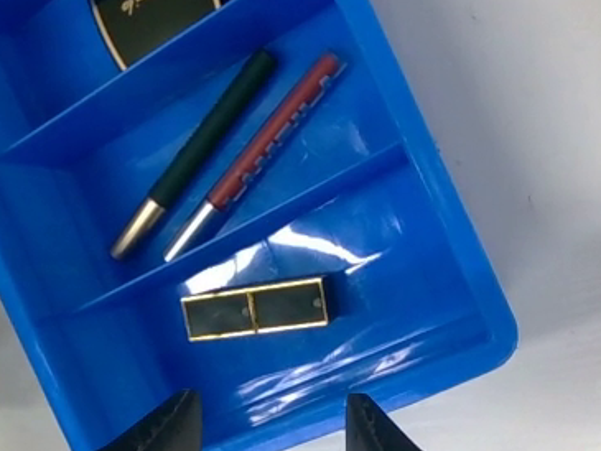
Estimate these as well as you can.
axial distance tip to the blue tray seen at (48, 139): 7.2 inches.
the blue tray left/right from fingers: 4.5 inches left.
